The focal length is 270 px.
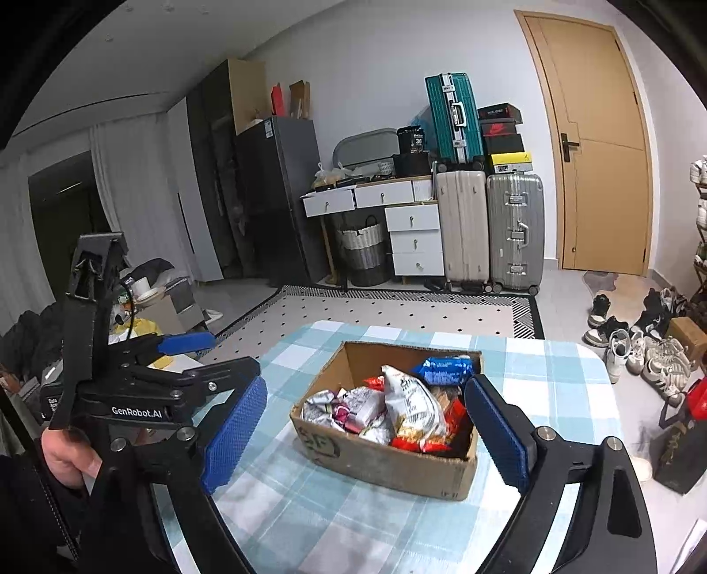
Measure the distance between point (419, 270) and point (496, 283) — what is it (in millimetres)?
522

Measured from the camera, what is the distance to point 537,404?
12.62 inches

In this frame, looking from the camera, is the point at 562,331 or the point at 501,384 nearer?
the point at 501,384

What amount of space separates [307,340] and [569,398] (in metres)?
0.537

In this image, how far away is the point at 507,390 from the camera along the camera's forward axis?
36.2 cm

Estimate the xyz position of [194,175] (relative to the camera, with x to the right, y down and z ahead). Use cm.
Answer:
(-175.0, -132.8, 213.2)

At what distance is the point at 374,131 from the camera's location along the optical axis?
177.3 cm

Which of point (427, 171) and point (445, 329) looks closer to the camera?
point (445, 329)

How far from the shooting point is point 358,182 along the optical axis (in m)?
1.728

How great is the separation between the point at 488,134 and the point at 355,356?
162.7cm

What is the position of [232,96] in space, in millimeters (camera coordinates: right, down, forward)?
(-1138, -1792, 1580)

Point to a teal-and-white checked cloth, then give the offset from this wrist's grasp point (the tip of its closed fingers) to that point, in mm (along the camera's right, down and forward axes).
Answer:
[553, 380], offset (300, 84, 221)

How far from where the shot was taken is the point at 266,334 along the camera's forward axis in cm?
162.6

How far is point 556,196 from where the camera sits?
1506 millimetres

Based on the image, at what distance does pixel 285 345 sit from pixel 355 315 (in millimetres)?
1043

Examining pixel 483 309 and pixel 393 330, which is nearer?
pixel 393 330

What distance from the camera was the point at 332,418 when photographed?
0.891 feet

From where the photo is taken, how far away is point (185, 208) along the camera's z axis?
7.802 feet
